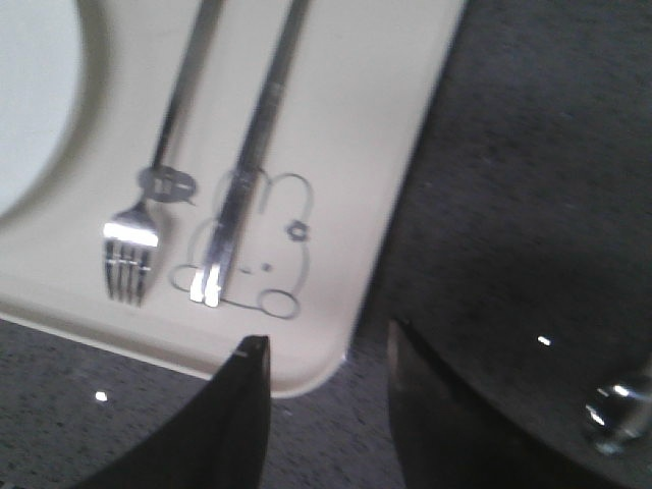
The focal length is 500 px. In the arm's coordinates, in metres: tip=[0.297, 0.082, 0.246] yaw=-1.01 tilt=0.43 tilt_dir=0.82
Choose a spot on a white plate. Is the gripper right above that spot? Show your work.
White plate: at (39, 30)
Where the gripper would land: (365, 312)
Offset right in the picture ~ -0.162 m
Offset up in the picture ~ 0.148 m
Picture right, in the arm's axes = (cos(yaw), sin(yaw)) = (cos(-1.01), sin(-1.01)) = (0.532, -0.847)
Picture up, in the arm's axes = (-sin(yaw), cos(yaw)) = (0.847, 0.532)
Move = offset right * picture right + offset up * picture up = -0.162 * (0.532, -0.847) + 0.148 * (0.847, 0.532) = (0.039, 0.216) m
Target = tip + move = (0.297, 0.082) + (0.039, 0.216) = (0.336, 0.298) m
Length of the move = sqrt(0.039**2 + 0.216**2) = 0.219 m
Lined up (within 0.02 m)? 0.219 >= 0.02, so no
